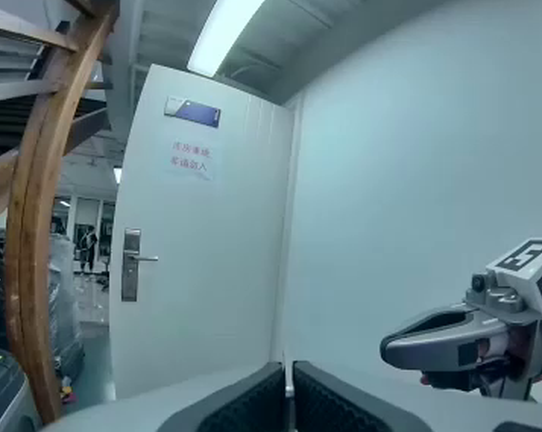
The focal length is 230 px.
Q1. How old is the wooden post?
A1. I can't tell the wooden post's age from the photo.

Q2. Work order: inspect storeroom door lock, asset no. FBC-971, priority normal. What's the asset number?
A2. The asset number is FBC-971.

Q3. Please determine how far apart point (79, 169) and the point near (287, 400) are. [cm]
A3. 511.3 centimetres.

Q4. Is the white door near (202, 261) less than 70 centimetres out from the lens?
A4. No.

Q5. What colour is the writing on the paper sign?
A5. The writing on the paper sign is red.

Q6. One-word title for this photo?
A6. Doorway

